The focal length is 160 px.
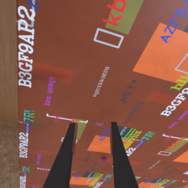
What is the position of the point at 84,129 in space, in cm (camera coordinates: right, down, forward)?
(-1.5, 5.8, 27.0)

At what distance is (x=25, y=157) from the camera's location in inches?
13.33

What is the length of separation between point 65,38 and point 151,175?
411 millimetres

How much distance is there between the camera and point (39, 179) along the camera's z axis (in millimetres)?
429

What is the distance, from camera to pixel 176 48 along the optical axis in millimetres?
166

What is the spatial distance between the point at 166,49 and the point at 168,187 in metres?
0.495

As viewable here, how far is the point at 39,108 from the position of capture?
0.233 m

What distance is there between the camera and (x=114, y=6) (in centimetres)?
14.0

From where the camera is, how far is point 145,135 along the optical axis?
0.284m

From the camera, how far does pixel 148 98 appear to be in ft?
0.717

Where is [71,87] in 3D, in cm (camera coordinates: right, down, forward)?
(-2.8, -0.8, 20.6)

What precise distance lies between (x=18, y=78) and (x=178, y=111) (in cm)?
22.3

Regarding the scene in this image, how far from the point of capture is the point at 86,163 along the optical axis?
1.195 ft

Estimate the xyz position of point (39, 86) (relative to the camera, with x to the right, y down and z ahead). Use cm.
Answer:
(-6.7, -0.9, 20.5)

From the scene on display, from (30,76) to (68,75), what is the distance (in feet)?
0.145

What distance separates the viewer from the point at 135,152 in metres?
0.328

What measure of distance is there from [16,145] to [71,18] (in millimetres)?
1521
